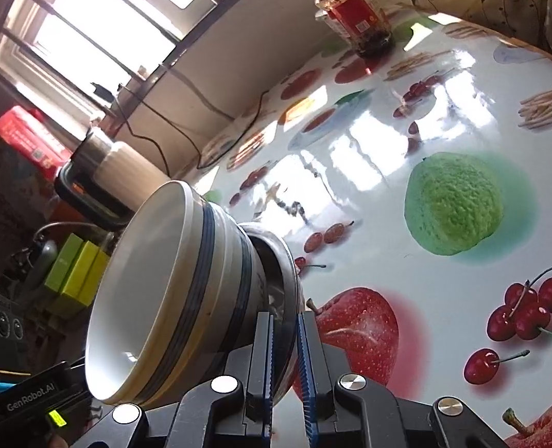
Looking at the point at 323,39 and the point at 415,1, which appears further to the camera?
the point at 323,39

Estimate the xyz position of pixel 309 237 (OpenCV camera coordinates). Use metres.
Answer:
(0.029, 0.012, 0.273)

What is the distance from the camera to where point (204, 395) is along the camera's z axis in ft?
0.237

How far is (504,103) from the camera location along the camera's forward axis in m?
0.191

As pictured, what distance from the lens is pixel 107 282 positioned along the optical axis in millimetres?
176

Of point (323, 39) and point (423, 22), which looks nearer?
point (423, 22)

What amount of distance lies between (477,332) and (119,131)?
34.80 inches

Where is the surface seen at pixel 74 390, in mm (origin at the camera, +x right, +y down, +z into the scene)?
(-112, 90, 131)

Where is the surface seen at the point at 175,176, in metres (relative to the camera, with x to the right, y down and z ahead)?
(-0.260, -0.124, 0.788)

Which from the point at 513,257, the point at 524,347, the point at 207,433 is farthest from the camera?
the point at 513,257

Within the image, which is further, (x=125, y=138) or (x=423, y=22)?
(x=125, y=138)

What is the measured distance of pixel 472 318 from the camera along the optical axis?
0.137 meters

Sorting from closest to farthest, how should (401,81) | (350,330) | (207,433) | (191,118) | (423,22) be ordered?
1. (207,433)
2. (350,330)
3. (401,81)
4. (423,22)
5. (191,118)

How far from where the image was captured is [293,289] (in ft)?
0.421

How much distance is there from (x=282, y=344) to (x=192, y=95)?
72.7 centimetres

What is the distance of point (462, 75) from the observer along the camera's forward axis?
9.66 inches

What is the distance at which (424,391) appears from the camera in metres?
0.132

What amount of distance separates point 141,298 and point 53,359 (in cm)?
103.9

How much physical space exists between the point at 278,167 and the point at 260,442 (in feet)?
1.166

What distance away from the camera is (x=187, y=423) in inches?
2.41

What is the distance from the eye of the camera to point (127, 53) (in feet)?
2.137

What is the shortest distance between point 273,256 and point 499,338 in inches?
4.76

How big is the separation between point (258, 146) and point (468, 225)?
1.226 ft
